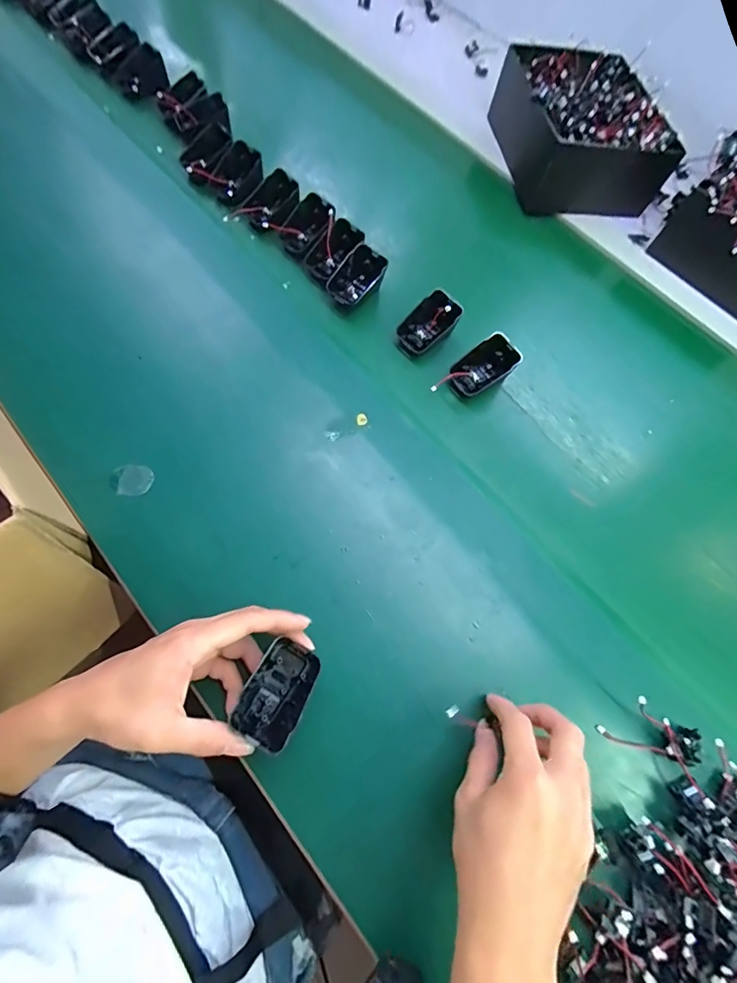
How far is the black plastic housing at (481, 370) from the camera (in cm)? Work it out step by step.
Edge pixels: (453, 392), (512, 345)
Real span ≈ 8.0 cm
Span in the image = √((512 − 453)² + (392 − 345)²) = 75 px
Focal length ≈ 420 px
Distance = focal length × real span / span in the image = 420 × 8.0 / 75 = 44.8 cm
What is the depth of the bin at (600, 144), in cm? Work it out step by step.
Edge pixels: (493, 132), (676, 132)
Real span ≈ 25.4 cm
Span in the image = 676 − 493 = 183 px
Distance = focal length × real span / span in the image = 420 × 25.4 / 183 = 58.3 cm
